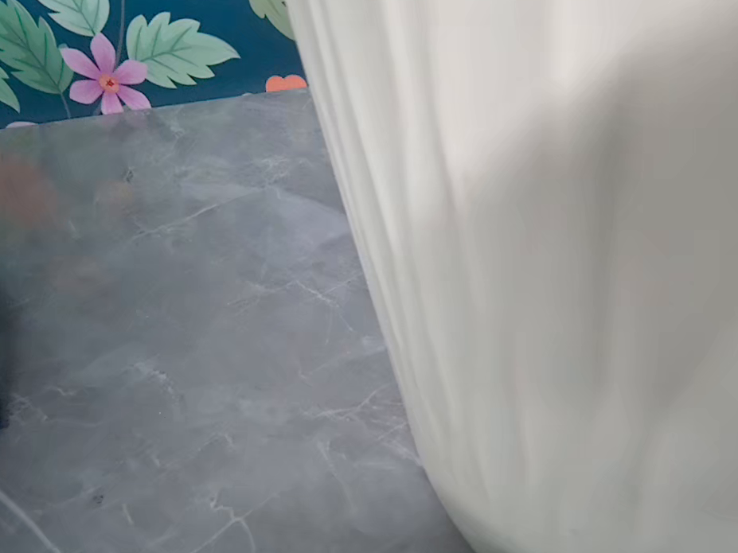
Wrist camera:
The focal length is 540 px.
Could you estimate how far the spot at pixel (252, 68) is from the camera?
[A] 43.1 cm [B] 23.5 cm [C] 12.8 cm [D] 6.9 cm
A

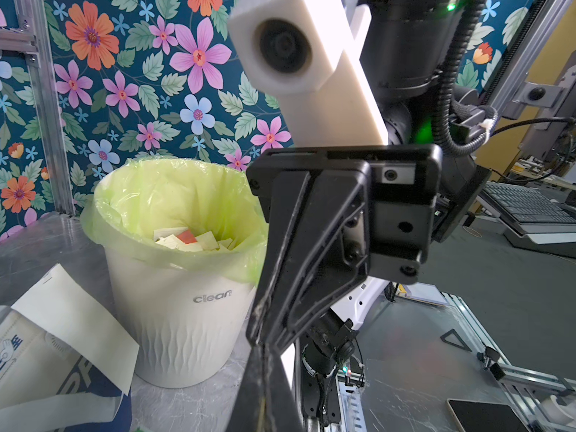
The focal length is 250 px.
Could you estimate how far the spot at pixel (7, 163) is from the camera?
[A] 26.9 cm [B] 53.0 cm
B

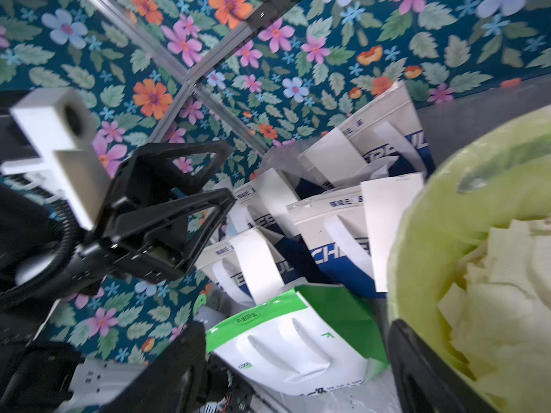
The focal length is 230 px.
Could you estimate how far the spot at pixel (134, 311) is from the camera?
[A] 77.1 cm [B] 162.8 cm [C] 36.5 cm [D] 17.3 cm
A

